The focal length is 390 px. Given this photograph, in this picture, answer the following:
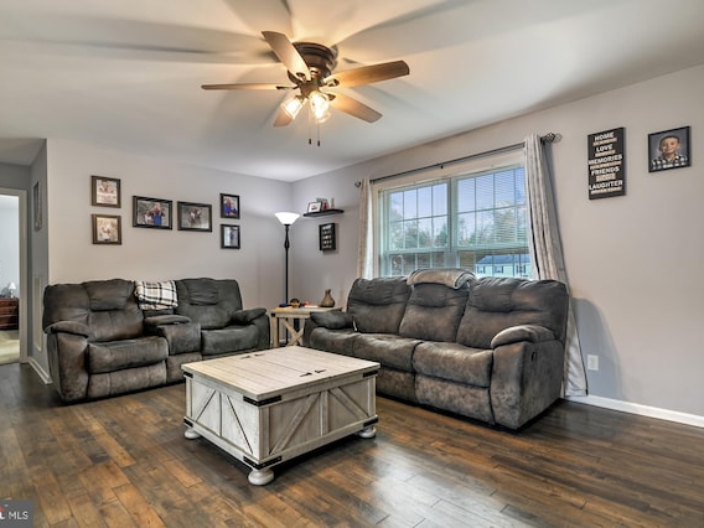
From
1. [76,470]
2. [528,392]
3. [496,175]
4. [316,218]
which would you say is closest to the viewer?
[76,470]

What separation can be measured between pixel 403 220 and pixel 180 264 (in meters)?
2.80

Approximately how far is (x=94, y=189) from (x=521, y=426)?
4571 mm

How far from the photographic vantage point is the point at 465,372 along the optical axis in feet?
8.92

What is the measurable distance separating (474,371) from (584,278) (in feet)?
4.34

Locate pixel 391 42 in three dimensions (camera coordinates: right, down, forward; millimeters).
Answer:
(233, -1328, 2351)

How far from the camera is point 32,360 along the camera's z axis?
461 centimetres

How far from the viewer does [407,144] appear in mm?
4278

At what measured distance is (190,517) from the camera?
168 cm

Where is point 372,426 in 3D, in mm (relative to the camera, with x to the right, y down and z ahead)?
(131, 1057, 2534)

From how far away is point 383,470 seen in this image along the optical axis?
2.10 meters

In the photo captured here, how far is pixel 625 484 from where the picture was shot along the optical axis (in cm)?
196

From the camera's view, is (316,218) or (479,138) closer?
(479,138)

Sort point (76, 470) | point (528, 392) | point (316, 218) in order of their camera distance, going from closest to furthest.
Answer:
point (76, 470) < point (528, 392) < point (316, 218)

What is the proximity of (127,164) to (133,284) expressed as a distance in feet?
4.53

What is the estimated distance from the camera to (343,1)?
198cm

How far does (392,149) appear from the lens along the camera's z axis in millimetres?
4448

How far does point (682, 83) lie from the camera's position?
109 inches

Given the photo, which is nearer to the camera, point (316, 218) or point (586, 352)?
point (586, 352)

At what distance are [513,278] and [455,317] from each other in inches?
23.6

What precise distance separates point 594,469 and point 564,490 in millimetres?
336

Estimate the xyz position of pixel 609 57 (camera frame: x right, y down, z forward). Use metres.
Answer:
(1.66, -1.34, 2.56)

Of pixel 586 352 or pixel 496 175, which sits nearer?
pixel 586 352
